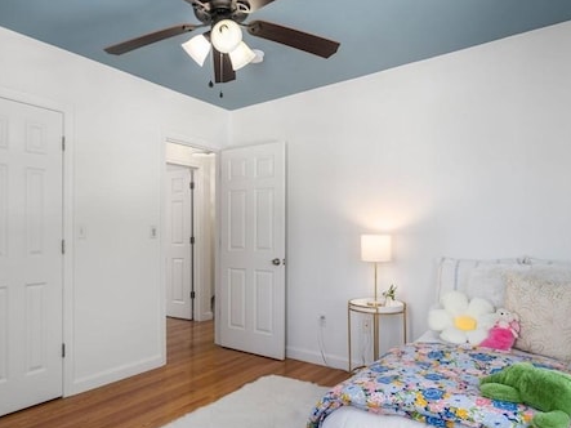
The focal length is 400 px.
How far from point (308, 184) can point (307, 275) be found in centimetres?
88

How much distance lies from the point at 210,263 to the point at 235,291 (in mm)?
1412

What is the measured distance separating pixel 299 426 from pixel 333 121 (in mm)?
2596

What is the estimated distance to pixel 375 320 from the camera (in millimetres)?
3237

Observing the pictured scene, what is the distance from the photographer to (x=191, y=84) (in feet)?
12.0

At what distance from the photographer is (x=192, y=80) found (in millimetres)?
3564

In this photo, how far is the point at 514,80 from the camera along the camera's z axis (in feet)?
9.98

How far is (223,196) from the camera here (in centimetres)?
431

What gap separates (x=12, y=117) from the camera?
8.50ft

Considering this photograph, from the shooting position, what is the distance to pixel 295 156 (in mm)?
4041

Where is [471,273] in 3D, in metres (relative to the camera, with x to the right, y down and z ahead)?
(1.25, 0.42, 2.86)

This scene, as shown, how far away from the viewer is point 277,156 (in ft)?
13.1

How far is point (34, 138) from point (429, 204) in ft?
9.92

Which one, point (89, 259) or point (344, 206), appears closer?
point (89, 259)

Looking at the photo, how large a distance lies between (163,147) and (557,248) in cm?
316

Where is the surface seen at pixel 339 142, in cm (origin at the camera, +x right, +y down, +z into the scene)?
(48, -65, 380)

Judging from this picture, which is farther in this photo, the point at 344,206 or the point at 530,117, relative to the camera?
the point at 344,206

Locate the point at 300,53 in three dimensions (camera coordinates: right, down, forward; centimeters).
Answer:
(10, -120, 311)

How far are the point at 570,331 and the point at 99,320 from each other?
10.1 feet

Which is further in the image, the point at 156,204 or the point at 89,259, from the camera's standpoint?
the point at 156,204

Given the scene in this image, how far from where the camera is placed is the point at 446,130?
10.8 feet
